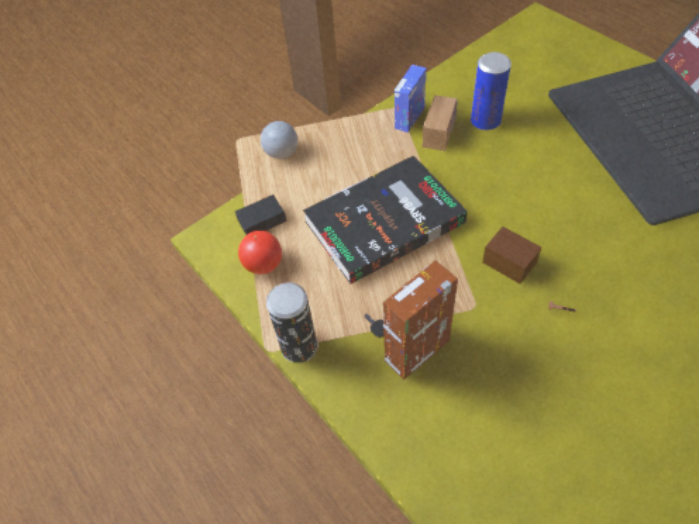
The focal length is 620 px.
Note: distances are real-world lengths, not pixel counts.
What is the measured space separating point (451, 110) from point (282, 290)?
49.3cm

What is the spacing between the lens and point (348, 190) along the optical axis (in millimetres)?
1020

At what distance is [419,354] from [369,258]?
0.177 meters

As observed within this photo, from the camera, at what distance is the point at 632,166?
1035 mm

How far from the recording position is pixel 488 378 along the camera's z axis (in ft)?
2.804

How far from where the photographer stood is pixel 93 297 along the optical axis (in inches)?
80.83

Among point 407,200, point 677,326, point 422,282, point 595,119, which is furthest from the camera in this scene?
point 595,119

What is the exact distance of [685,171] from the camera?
1022 mm

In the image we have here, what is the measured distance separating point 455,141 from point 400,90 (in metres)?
0.137

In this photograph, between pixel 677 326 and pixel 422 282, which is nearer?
pixel 422 282

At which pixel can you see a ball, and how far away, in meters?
[279,140], 1.059 meters

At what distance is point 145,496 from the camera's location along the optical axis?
1.680m

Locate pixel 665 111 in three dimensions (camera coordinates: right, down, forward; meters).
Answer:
(0.550, -0.262, 1.101)

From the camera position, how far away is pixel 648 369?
84.9 cm

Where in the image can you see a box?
(261,216)

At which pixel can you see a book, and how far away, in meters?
(384, 219), 0.982 meters

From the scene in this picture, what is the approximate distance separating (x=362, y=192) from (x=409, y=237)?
11.8cm

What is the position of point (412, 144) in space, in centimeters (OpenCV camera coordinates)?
(11.2, -21.0, 111.2)

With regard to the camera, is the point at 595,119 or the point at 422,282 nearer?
the point at 422,282

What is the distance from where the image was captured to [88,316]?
2.014 m
